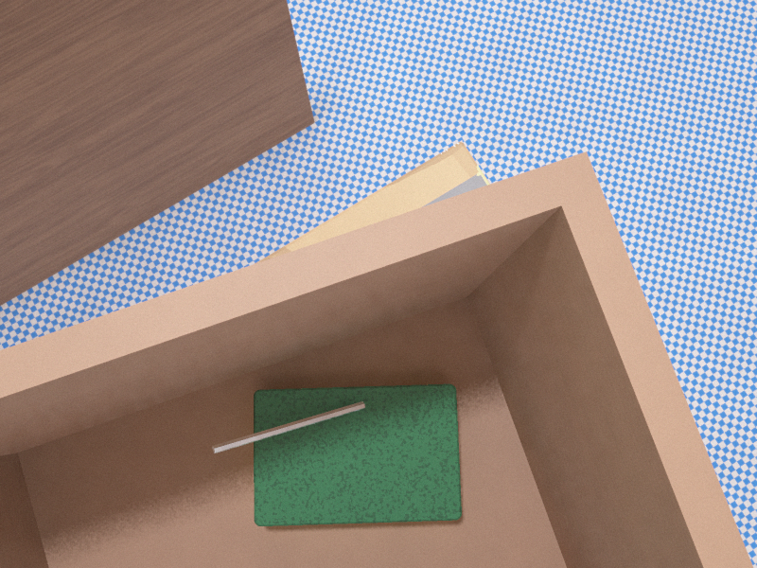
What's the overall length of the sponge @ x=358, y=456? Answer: 110 mm
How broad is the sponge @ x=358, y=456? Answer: 71 mm
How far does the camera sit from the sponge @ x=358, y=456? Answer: 386 mm
